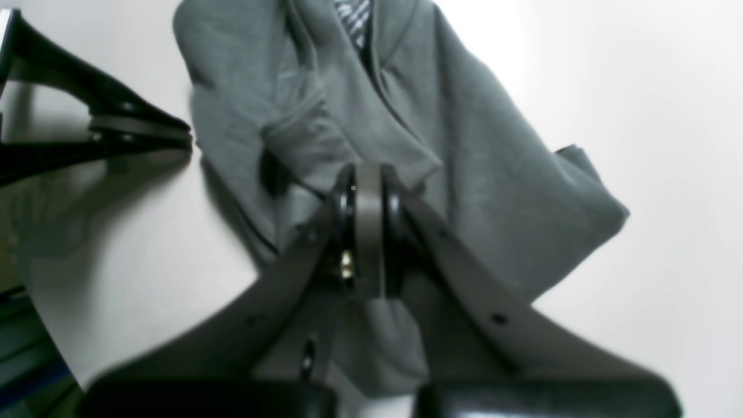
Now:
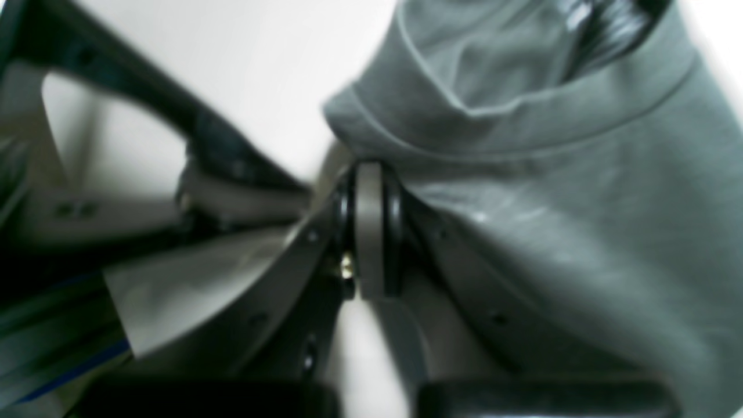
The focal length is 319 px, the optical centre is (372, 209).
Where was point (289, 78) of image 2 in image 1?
[157, 74]
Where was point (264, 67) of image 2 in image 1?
[134, 68]
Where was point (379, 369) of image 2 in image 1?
hidden
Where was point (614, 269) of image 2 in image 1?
[433, 183]
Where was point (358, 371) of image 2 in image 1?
hidden
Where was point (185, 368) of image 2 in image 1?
on the gripper
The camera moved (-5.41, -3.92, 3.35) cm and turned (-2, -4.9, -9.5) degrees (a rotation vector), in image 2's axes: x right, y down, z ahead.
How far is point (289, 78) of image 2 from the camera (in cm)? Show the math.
In image 1: (157, 74)
Lens distortion: small
Corrected for the turn = (157, 74) rotated by (2, 4.9, 9.5) degrees = (216, 37)
Shift in x = 216 - 289 = -73 px
Pixels from centre = 216 - 372 = -156 px
Depth = (focal length * move right - pixels from centre * move ahead) / shift = (319 * (-5.41) - (-156) * 3.35) / (-73) = (-1725.79 - (-522.6)) / (-73) = -1203.19 / (-73) = 16.5 cm
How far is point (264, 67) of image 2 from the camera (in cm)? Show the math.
In image 1: (134, 68)
Lens distortion: small
Corrected for the turn = (134, 68) rotated by (2, 4.9, 9.5) degrees = (196, 29)
Shift in x = 196 - 264 = -68 px
Pixels from centre = 196 - 372 = -176 px
Depth = (focal length * move right - pixels from centre * move ahead) / shift = (319 * (-5.41) - (-176) * 3.35) / (-68) = (-1725.79 - (-589.6)) / (-68) = -1136.19 / (-68) = 16.7 cm
